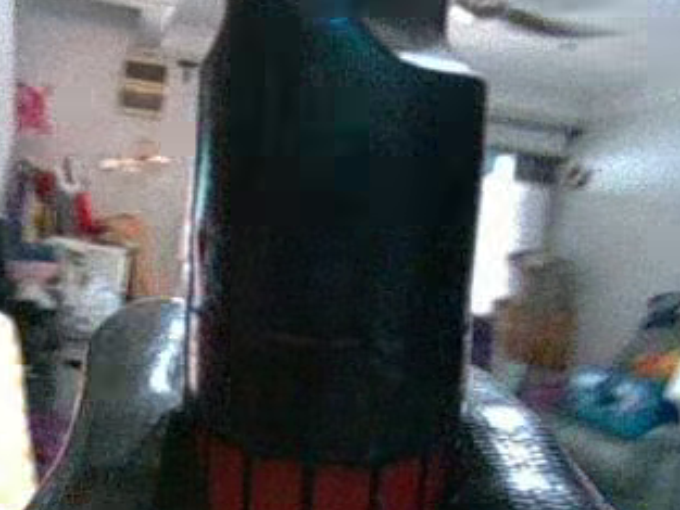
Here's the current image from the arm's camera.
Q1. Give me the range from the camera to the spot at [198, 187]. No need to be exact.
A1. 7 centimetres

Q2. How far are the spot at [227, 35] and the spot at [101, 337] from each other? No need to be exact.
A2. 4 centimetres

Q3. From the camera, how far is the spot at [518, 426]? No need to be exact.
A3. 7 centimetres

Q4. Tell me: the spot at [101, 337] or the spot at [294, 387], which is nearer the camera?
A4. the spot at [294, 387]

